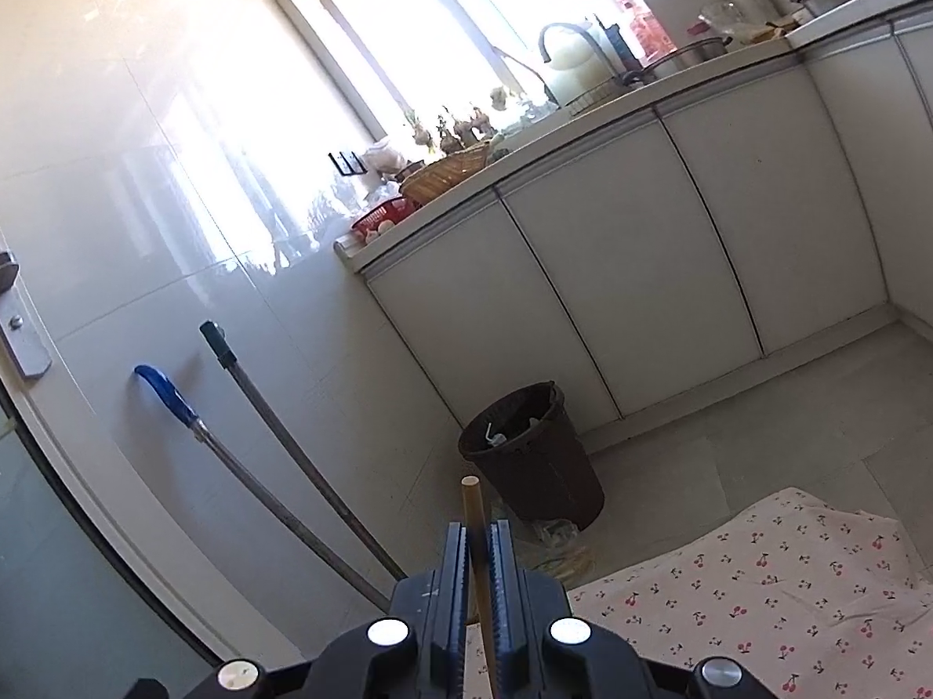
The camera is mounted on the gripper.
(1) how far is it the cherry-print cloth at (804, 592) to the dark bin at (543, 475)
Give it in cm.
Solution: 66.4
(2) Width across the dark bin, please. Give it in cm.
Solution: 21.2
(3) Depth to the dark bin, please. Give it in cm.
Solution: 100.5
